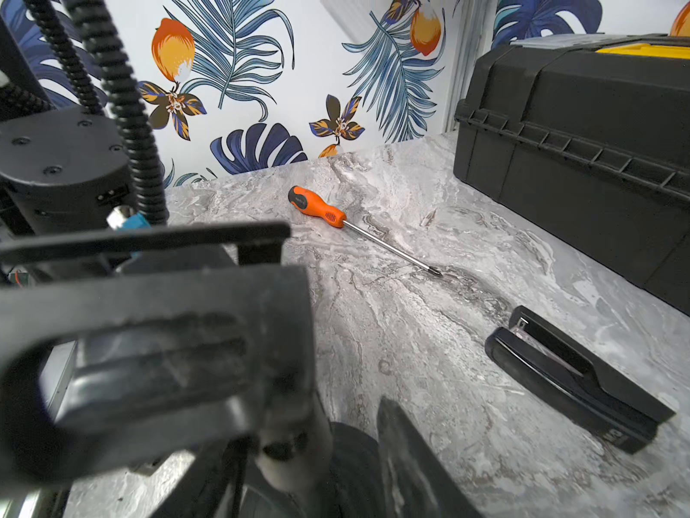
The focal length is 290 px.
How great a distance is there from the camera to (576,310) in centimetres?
31.4

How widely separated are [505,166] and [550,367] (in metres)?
0.29

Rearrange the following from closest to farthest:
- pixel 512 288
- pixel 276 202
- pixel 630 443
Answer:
pixel 630 443, pixel 512 288, pixel 276 202

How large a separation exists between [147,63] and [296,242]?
0.43 metres

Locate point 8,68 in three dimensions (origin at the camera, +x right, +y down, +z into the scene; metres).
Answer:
(-0.173, -0.091, 0.130)

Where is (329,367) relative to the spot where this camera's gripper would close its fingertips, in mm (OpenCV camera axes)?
(-6, 42, 166)

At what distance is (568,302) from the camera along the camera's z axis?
0.32 metres

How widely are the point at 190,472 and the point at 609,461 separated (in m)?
0.27

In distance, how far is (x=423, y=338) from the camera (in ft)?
0.94

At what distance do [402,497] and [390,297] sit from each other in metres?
0.25

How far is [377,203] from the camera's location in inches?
18.75

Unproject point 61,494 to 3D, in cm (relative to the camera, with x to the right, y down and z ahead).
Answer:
(-20.5, 15.9, 19.1)

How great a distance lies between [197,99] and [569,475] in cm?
69.7

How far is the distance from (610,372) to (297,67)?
2.092ft

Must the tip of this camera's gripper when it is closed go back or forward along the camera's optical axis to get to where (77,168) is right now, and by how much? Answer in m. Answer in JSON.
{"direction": "forward", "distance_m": 0.022}

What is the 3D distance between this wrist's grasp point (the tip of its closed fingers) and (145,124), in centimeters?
10.4

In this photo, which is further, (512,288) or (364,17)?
(364,17)

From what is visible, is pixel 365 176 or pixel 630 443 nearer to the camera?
pixel 630 443

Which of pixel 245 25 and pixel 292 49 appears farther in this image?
pixel 292 49

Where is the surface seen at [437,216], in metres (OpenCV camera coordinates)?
(0.134, -0.059, 0.444)

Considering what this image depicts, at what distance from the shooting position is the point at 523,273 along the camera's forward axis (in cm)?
35.5

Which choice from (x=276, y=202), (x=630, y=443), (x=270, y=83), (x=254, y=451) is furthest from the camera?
(x=270, y=83)

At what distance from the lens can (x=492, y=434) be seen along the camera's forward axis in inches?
8.90

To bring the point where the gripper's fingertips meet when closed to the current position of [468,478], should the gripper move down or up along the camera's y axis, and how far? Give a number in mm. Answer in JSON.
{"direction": "down", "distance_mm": 87}

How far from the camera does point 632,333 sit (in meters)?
0.29

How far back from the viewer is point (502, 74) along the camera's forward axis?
15.79 inches

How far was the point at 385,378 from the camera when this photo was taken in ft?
0.84
